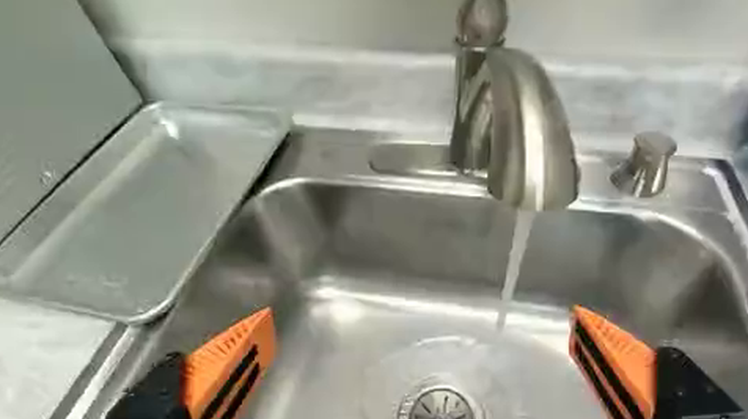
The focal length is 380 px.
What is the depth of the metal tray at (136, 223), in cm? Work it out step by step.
True span ≈ 32.0 cm
Edge pixels: (53, 306), (250, 110)
Span in the image = √((250 − 53)² + (306 − 110)²) = 278 px
Distance = focal length × true span / span in the image = 380 × 32.0 / 278 = 43.7 cm
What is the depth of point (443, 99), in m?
0.49
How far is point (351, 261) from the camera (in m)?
0.56
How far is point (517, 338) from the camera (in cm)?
53.8
